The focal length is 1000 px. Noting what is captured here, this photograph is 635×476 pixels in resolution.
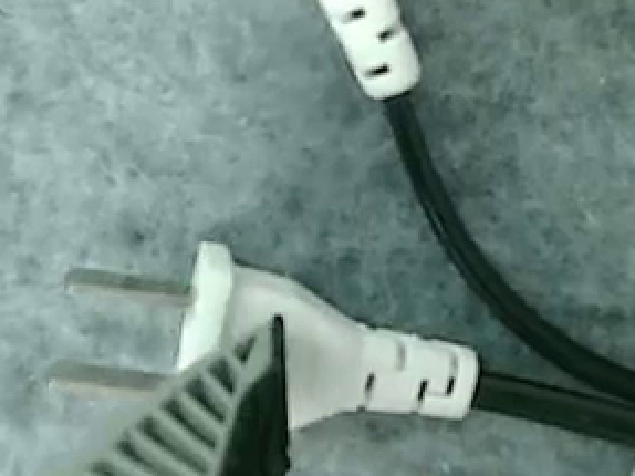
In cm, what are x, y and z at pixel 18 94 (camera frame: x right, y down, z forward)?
(-3.4, -1.6, 11.5)

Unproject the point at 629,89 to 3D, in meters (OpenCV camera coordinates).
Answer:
(0.036, -0.017, 0.113)

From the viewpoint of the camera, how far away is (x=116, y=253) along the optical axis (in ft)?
0.402

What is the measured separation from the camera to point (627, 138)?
0.115 metres

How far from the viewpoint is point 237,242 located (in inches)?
4.78

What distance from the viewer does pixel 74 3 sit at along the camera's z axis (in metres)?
0.110

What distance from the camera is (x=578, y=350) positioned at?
0.402ft

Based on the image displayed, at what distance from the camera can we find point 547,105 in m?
0.114

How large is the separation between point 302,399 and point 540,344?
0.030 metres

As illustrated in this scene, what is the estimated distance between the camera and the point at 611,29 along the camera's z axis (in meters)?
0.110

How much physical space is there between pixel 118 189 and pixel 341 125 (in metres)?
0.027

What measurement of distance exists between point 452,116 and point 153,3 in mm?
36

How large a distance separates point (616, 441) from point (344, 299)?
1.47 inches

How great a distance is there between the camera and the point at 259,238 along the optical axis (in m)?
0.121

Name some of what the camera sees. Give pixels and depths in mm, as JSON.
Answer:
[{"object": "two-prong plug", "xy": [328, 361], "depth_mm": 115}]
